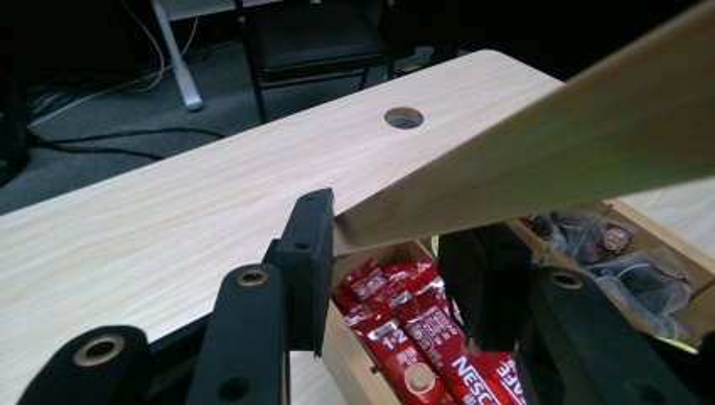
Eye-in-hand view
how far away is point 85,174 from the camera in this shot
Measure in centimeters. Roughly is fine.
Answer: Close to 132 centimeters.
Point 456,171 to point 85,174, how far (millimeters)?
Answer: It comes to 1621 millimeters.
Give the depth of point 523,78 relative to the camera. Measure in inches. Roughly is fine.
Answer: The depth is 21 inches.
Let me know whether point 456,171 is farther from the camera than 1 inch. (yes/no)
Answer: Yes.
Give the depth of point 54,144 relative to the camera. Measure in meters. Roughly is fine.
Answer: It's roughly 1.44 meters from the lens.
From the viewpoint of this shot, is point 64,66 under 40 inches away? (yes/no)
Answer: No.
